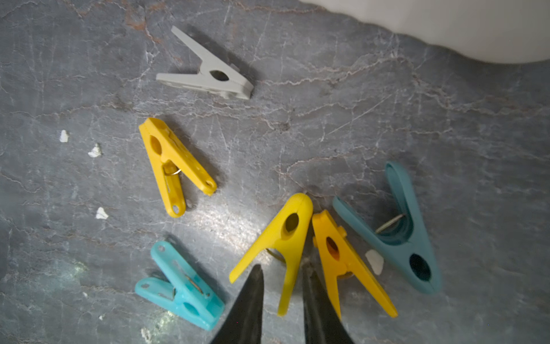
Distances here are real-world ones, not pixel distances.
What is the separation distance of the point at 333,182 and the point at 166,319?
5.41 inches

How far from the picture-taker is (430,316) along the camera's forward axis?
96 millimetres

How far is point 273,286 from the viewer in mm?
112

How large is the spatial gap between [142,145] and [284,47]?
10.6cm

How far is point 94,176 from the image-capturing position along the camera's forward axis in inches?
5.37

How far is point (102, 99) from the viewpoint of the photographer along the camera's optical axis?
133 mm

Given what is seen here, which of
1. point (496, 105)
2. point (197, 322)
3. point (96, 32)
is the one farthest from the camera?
point (96, 32)

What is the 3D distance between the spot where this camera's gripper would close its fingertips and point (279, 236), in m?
0.02

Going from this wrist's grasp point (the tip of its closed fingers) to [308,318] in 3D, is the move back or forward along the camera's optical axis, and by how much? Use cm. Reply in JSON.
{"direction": "back", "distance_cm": 2.0}

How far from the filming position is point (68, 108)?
139 millimetres

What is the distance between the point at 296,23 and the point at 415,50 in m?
0.06

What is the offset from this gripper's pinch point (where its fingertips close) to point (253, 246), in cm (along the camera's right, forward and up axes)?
(-1.4, 0.7, 1.2)

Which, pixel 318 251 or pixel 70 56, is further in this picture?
pixel 70 56

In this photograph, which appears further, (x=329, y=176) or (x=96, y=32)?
(x=96, y=32)

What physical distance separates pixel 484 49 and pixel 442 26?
0.81 inches

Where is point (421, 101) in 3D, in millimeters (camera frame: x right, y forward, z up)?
(69, 94, 29)

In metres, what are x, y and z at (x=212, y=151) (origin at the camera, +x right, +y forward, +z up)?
(-0.040, 0.117, 0.009)

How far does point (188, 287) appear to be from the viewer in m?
0.11

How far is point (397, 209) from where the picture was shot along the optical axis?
9.8 cm

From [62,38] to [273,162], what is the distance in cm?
17.5

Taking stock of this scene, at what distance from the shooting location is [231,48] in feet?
0.37

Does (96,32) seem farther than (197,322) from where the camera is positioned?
Yes

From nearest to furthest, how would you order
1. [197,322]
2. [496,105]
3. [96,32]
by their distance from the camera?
[496,105] → [197,322] → [96,32]

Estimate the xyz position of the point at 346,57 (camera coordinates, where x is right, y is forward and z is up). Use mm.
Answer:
(35, 100, 52)

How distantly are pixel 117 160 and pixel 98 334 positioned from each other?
119mm

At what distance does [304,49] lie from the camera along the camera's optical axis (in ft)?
0.34

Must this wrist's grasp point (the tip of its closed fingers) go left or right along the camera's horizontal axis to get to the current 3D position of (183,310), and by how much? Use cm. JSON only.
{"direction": "left", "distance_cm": 5.6}
